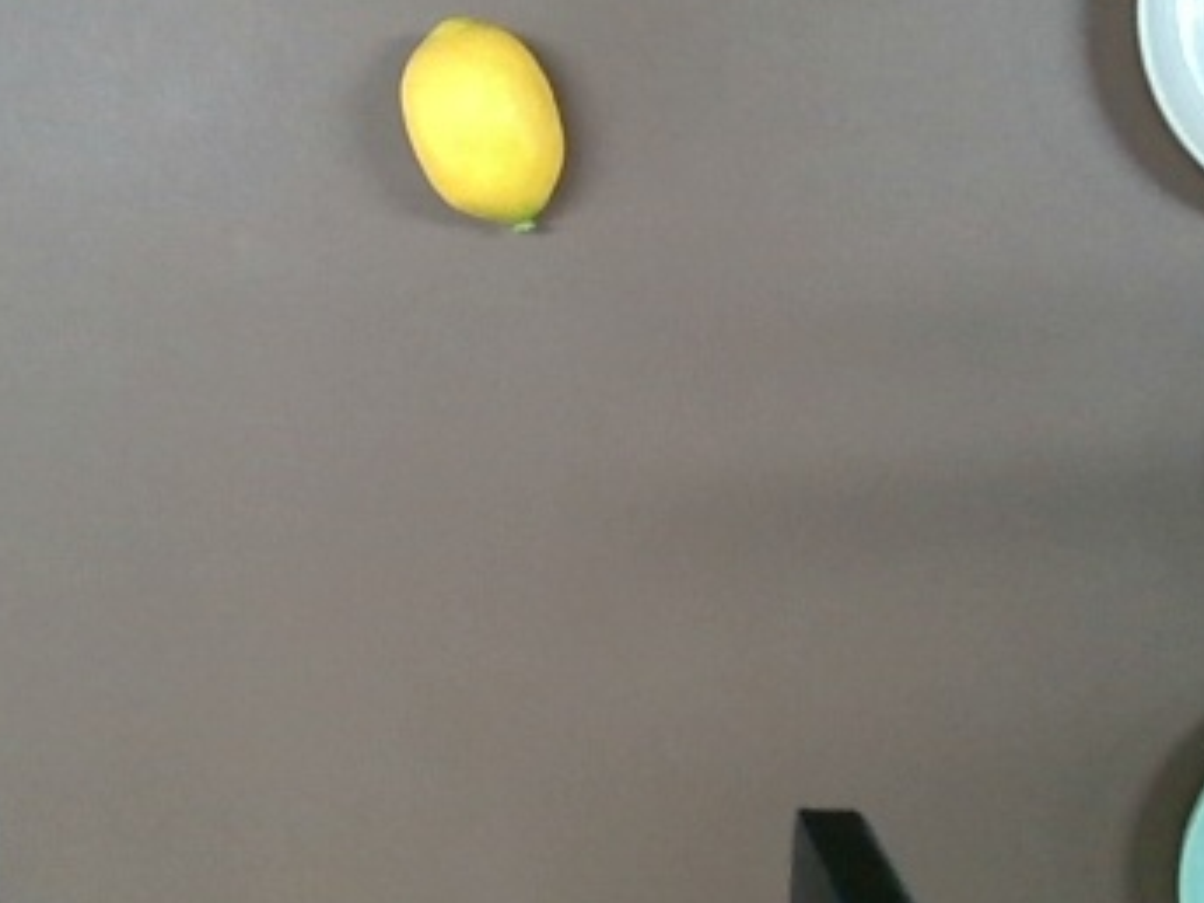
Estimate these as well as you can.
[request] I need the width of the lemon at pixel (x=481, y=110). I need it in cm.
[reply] 6.0 cm
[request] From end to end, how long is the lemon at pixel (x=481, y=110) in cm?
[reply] 8.8 cm
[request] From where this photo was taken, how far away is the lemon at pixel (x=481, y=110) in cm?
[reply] 54.4 cm
